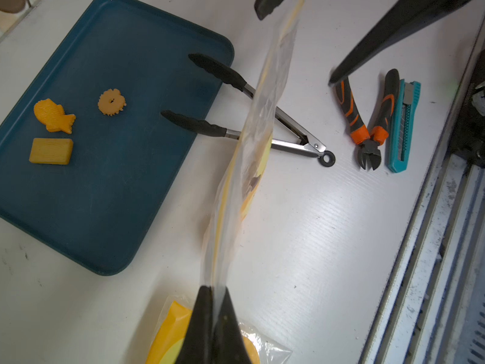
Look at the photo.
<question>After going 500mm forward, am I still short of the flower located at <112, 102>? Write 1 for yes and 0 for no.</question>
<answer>0</answer>
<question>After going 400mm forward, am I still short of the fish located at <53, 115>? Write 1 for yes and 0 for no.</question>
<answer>0</answer>
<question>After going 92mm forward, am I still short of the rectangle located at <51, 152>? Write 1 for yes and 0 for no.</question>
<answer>1</answer>
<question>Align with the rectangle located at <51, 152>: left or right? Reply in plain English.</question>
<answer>Horizontally, the rectangle located at <51, 152> is offset from the gripper to the left.</answer>
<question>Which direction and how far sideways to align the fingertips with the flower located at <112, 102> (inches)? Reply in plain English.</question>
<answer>The horizontal offset in the image from the tool tip to the flower located at <112, 102> is 6.1in to the left.</answer>
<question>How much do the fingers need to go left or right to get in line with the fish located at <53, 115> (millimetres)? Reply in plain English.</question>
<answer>I need to move sideways to line up with the fish located at <53, 115>, and the move is 237mm to the left.</answer>
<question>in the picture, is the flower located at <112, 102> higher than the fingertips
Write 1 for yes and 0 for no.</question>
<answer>1.</answer>
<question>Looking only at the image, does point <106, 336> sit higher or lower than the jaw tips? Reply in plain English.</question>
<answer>In the image, point <106, 336> appears lower than the jaw tips.</answer>
